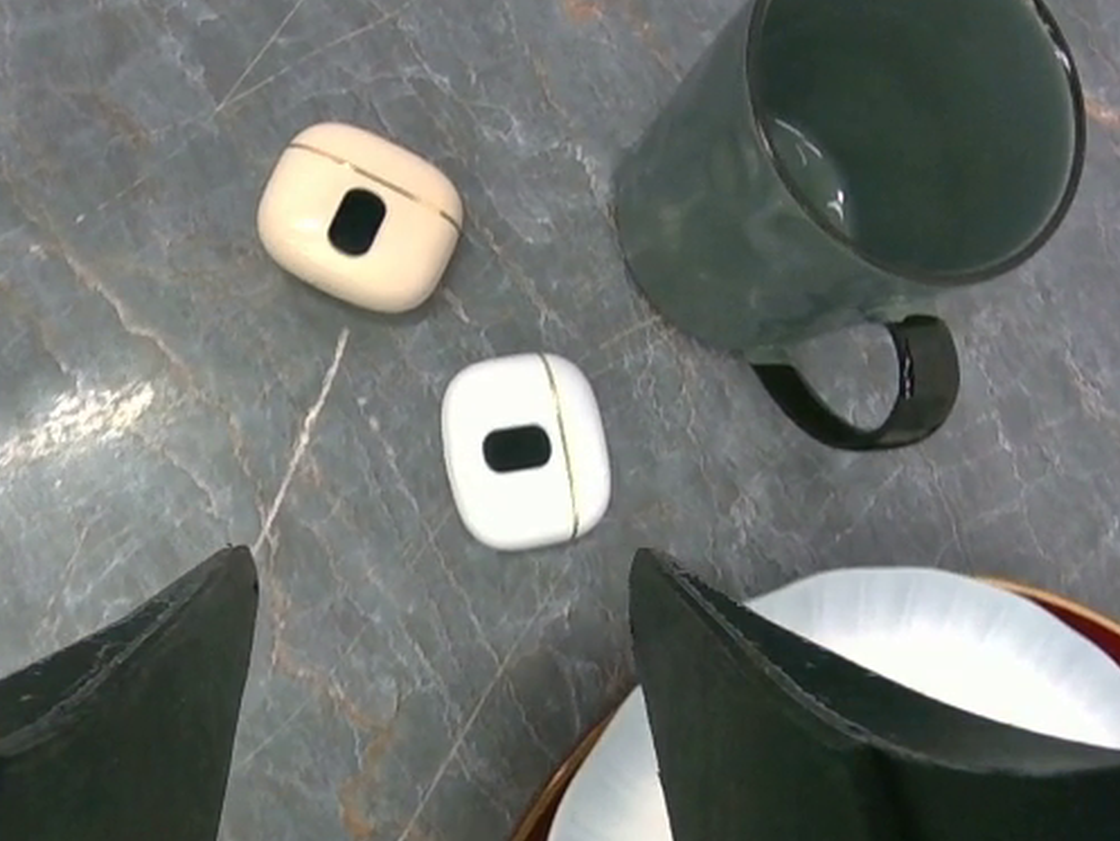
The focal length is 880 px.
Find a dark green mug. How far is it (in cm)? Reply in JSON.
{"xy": [866, 149], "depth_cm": 26.1}
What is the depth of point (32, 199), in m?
0.241
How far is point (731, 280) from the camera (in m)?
0.230
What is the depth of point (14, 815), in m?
0.069
